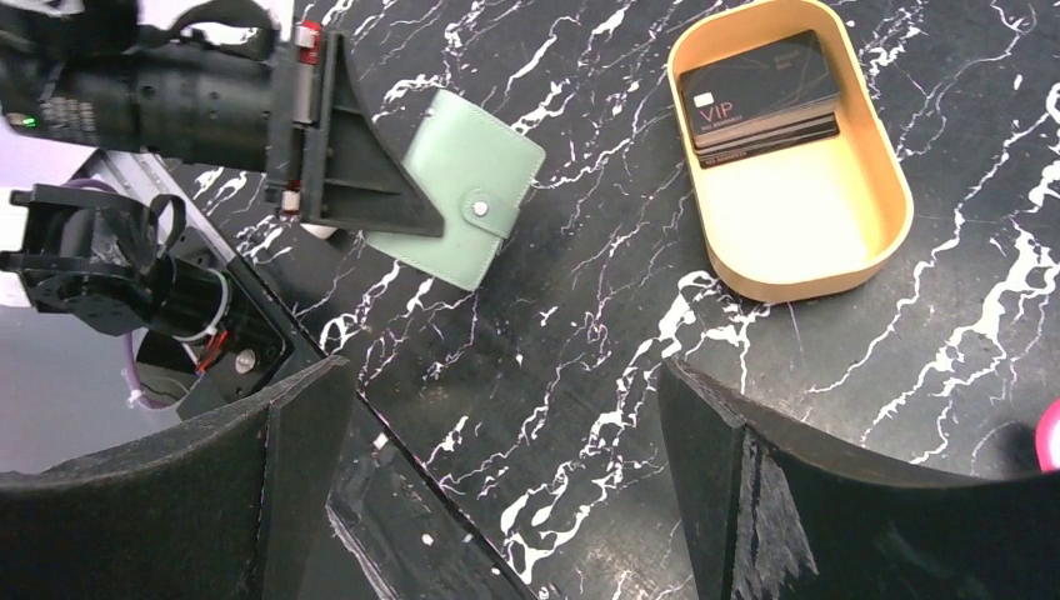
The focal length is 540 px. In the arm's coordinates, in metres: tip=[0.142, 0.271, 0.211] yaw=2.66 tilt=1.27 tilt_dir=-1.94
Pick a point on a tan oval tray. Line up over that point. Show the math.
Tan oval tray: at (804, 205)
Spot straight below the gripper: (633, 448)
Error right in the image ≈ 0.118 m
Error up in the image ≈ 0.137 m
Image right, in the arm's axes = (cos(yaw), sin(yaw)) = (cos(2.66), sin(2.66)) = (-0.886, 0.463)
Image up, in the arm's axes = (-sin(yaw), cos(yaw)) = (-0.463, -0.886)
Move = error right · image right + error up · image up = 0.118 · (-0.886, 0.463) + 0.137 · (-0.463, -0.886) = (-0.168, -0.067) m
Goal = tip + move = (0.142, 0.271) + (-0.168, -0.067) = (-0.026, 0.204) m
Length of the move = √((-0.168)² + (-0.067)²) = 0.181 m
Lined up before moving (within 0.02 m)? 0.181 ≥ 0.02, so no
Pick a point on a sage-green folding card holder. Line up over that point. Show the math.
Sage-green folding card holder: at (473, 163)
Spot straight below the gripper: (633, 448)
Error right in the image ≈ -0.071 m
Error up in the image ≈ 0.167 m
Image right, in the arm's axes = (cos(yaw), sin(yaw)) = (cos(2.66), sin(2.66)) = (-0.886, 0.463)
Image up, in the arm's axes = (-sin(yaw), cos(yaw)) = (-0.463, -0.886)
Move = error right · image right + error up · image up = -0.071 · (-0.886, 0.463) + 0.167 · (-0.463, -0.886) = (-0.014, -0.181) m
Goal = tip + move = (0.142, 0.271) + (-0.014, -0.181) = (0.128, 0.090) m
Length of the move = √((-0.014)² + (-0.181)²) = 0.182 m
Lined up before moving (within 0.02 m)? 0.182 ≥ 0.02, so no
